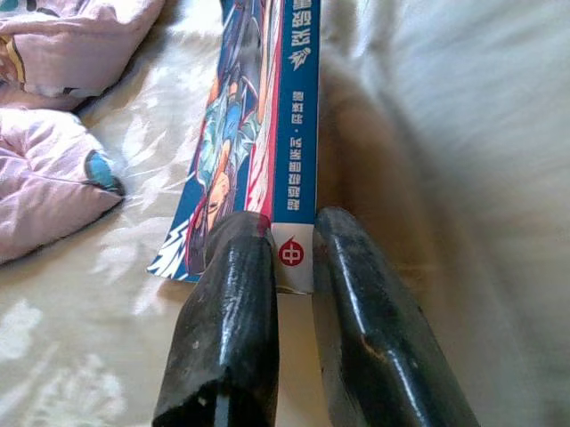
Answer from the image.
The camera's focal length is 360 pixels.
pixel (126, 176)/pixel (338, 295) farther from lens = Pixel (126, 176).
which farther pixel (401, 258) or pixel (51, 348) = Pixel (51, 348).
3D dist pixel (126, 176) to pixel (61, 321) = 10 centimetres.
pixel (160, 328) z distance from camera = 18 centimetres.
distance pixel (401, 258) to pixel (142, 302) = 13 centimetres.
distance from pixel (338, 295) to pixel (51, 348) = 20 centimetres.
depth at pixel (142, 302) = 19 centimetres.
